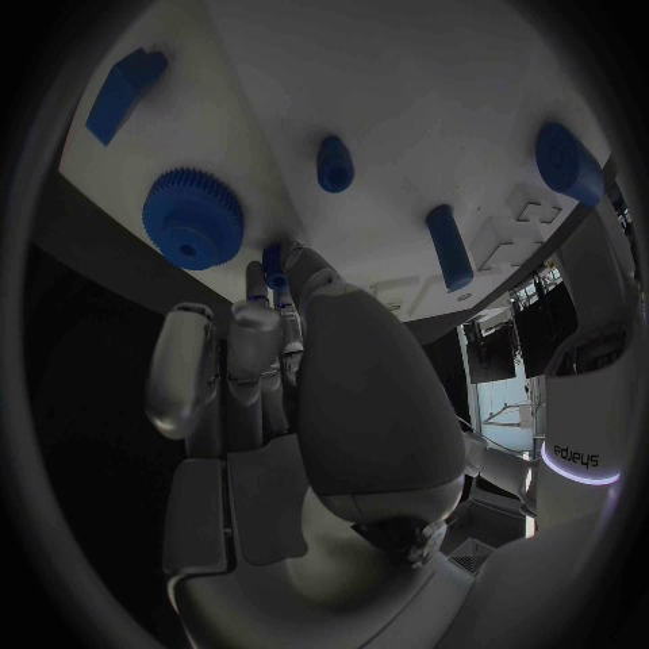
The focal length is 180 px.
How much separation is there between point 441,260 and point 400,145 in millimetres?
53

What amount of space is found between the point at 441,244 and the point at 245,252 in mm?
131

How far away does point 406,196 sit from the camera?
0.259 feet

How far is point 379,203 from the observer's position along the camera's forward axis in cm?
8.4

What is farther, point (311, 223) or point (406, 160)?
point (311, 223)

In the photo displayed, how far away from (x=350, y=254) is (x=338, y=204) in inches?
1.75

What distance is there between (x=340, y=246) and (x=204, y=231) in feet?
0.275

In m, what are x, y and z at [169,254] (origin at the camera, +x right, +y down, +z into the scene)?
(-0.093, -0.034, 0.085)

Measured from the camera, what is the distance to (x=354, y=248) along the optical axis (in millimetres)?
120

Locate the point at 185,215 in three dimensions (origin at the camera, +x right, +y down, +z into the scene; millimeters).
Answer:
(-68, -44, 70)

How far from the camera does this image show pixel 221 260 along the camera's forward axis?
0.108 metres

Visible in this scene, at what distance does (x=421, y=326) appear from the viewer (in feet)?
1.287

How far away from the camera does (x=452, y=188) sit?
2.79 inches

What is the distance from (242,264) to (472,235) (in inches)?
7.93

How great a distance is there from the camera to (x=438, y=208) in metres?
0.083

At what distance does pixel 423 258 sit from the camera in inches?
6.00

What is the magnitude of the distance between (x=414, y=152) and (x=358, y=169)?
25 millimetres

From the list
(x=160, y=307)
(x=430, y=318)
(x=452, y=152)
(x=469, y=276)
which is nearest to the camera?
(x=452, y=152)

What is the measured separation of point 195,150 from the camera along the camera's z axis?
0.057m

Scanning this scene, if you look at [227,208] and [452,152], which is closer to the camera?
[452,152]

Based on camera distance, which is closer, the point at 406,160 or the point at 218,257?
the point at 406,160

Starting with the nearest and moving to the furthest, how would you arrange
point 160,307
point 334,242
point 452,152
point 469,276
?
1. point 452,152
2. point 469,276
3. point 334,242
4. point 160,307

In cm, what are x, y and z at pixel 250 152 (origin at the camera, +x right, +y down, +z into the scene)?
(-3.2, -6.4, 6.6)
